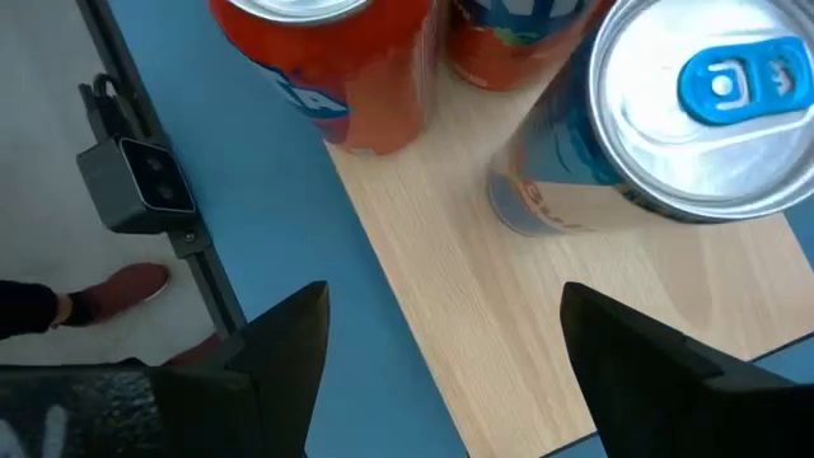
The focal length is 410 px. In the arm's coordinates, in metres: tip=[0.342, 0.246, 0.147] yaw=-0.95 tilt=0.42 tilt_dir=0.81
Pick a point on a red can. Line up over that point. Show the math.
Red can: at (513, 36)
Where the gripper would land: (450, 277)
Error right in the picture ≈ 0.023 m
Error up in the picture ≈ 0.092 m
Picture right, in the arm's axes = (cos(yaw), sin(yaw)) = (cos(-0.95), sin(-0.95)) = (0.582, -0.813)
Picture up, in the arm's axes = (-sin(yaw), cos(yaw)) = (0.813, 0.582)
Move = error right × picture right + error up × picture up = 0.023 × (0.582, -0.813) + 0.092 × (0.813, 0.582) = (0.088, 0.035) m
Target = tip + move = (0.342, 0.246) + (0.088, 0.035) = (0.430, 0.281) m
Length of the move = √(0.088² + 0.035²) = 0.095 m
Lined up to begin with (within 0.02 m)? 0.095 ≥ 0.02, so no
